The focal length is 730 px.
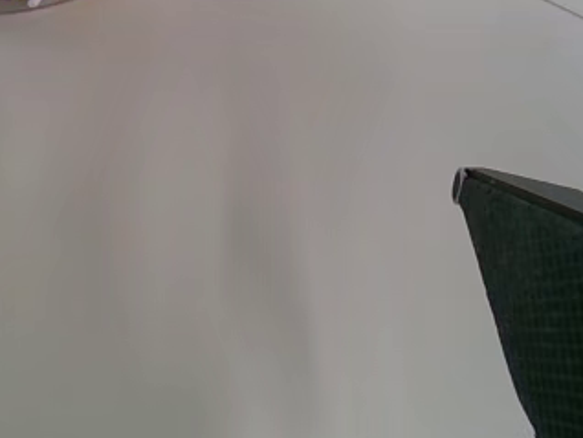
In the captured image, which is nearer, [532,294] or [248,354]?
[532,294]

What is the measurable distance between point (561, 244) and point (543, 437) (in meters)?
0.022

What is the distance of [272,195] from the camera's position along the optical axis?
198 mm

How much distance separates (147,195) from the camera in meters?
0.190

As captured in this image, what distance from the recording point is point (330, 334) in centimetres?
17.1

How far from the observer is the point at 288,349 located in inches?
6.56

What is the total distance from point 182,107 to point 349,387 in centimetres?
10.2

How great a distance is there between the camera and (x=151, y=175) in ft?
0.642

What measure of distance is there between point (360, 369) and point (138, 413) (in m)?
0.050

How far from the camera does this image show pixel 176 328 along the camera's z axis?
0.164m

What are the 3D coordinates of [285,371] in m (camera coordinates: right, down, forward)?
(-0.002, 0.033, 0.163)

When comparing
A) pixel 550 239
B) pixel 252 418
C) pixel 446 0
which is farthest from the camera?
pixel 446 0

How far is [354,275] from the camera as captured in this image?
18.3 centimetres

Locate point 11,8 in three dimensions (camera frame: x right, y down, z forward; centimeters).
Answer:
(-9.8, -7.4, 23.8)

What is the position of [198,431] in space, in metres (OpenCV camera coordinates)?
(-0.019, 0.043, 0.149)

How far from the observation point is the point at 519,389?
95mm

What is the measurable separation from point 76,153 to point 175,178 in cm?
3.0

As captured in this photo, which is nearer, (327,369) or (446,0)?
(327,369)

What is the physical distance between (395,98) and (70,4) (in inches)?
4.78

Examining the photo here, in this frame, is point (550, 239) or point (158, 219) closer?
point (550, 239)

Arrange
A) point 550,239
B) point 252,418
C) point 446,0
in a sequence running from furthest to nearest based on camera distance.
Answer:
point 446,0
point 252,418
point 550,239

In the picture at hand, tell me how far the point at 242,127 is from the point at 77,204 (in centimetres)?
5.8

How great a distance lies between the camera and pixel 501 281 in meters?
0.098
